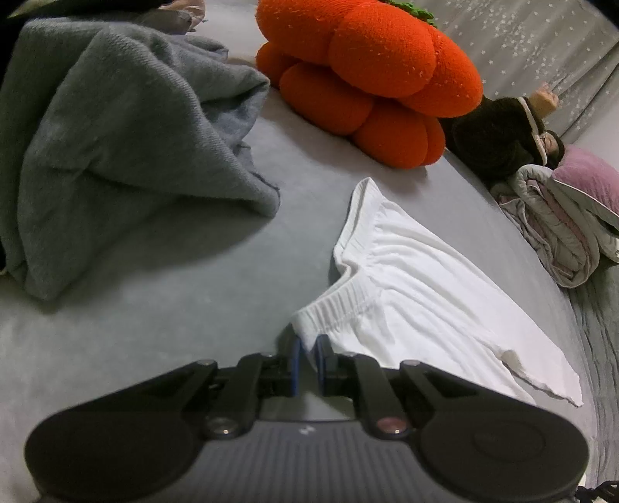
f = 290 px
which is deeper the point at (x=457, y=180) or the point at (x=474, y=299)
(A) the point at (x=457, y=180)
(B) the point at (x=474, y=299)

A

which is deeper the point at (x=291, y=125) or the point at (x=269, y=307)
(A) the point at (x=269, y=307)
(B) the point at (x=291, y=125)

B

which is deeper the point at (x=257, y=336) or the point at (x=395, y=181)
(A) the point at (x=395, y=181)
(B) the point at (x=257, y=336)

A

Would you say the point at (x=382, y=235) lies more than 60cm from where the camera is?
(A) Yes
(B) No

B

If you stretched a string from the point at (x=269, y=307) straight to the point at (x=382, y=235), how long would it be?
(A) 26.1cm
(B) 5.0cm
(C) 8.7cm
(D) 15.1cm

D

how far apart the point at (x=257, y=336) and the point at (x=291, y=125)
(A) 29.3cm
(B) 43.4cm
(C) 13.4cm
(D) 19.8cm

A

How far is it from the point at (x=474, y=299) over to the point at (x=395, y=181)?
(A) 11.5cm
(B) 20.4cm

B

